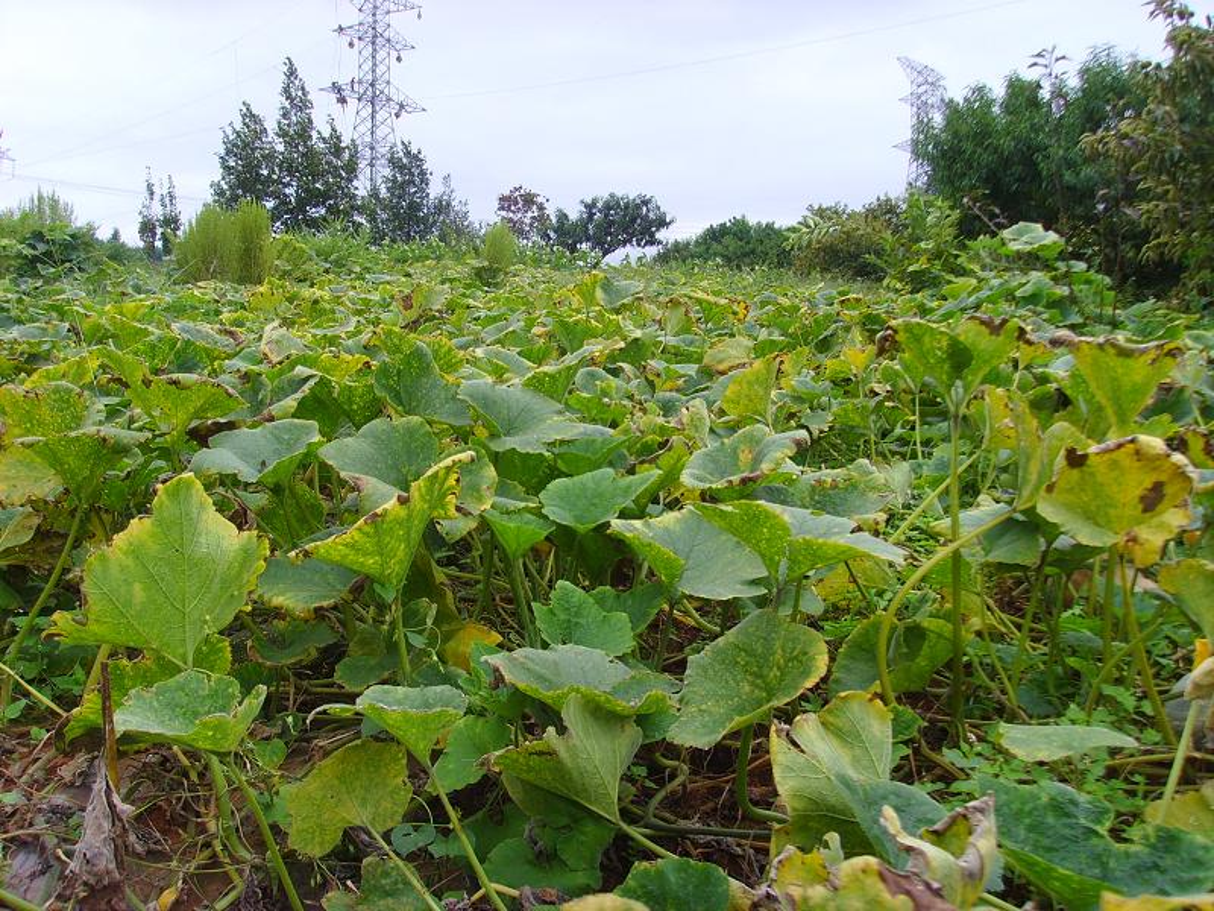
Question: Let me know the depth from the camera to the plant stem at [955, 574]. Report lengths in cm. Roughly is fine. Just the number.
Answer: 139

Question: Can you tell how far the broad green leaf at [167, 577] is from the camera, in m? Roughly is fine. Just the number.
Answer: 1.37

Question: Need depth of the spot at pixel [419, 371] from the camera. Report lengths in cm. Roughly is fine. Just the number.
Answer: 147

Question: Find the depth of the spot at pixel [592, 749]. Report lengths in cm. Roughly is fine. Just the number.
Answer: 133

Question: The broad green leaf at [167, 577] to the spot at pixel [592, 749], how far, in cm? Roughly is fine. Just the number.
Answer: 53

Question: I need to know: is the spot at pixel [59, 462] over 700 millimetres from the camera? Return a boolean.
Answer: true

